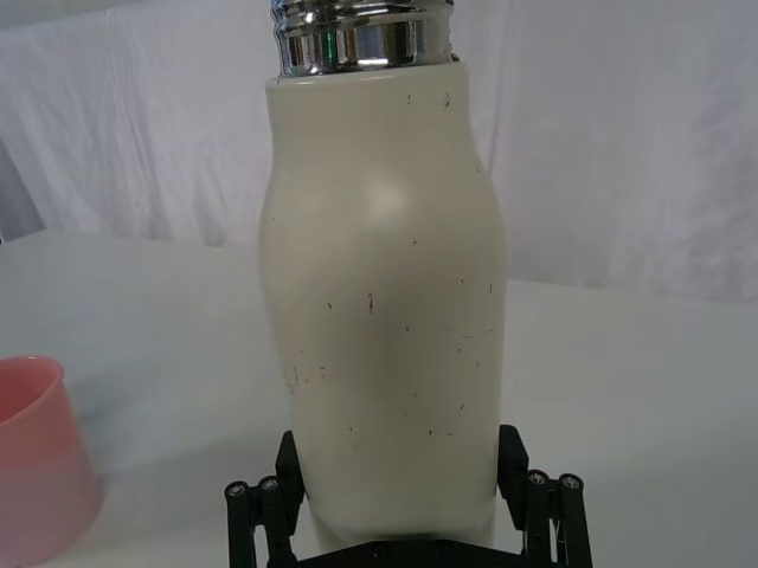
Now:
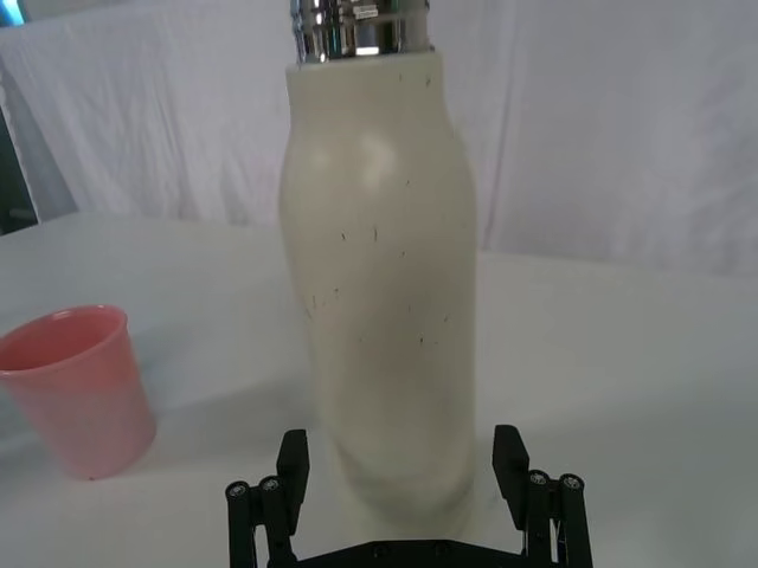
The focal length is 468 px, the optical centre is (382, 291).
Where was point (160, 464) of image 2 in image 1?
[106, 542]
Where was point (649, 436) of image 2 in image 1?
[668, 499]
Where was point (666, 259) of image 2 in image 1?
[663, 284]
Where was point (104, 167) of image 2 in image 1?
[72, 183]
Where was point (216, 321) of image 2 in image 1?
[183, 357]
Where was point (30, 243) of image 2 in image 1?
out of view
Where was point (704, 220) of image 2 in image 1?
[703, 244]
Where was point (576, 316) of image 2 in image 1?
[575, 351]
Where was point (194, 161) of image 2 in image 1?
[167, 178]
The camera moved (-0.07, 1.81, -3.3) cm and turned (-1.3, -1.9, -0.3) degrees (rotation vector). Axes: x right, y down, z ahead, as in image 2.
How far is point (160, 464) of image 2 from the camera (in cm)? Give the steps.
In image 1: (106, 542)
Lens distortion: small
Corrected for the turn = (106, 542) rotated by (1.3, 1.9, 0.3) degrees = (128, 523)
Shift in y = 523 − 464 = 59 px
Pixels from centre = 523 − 291 = 232 px
Depth = (focal length × move down − pixels from centre × move ahead) ÷ shift = (468 × 1.81 − 232 × (-3.3)) ÷ 59 = (847.08 − (-765.6)) ÷ 59 = 1612.68 ÷ 59 = 27.3 cm
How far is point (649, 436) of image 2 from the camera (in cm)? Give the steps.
In image 1: (668, 499)
Lens distortion: small
Corrected for the turn = (668, 499) rotated by (1.3, 1.9, 0.3) degrees = (686, 492)
Shift in y = 492 − 436 = 56 px
Pixels from centre = 492 − 291 = 201 px
Depth = (focal length × move down − pixels from centre × move ahead) ÷ shift = (468 × 1.81 − 201 × (-3.3)) ÷ 56 = (847.08 − (-663.3)) ÷ 56 = 1510.38 ÷ 56 = 27.0 cm
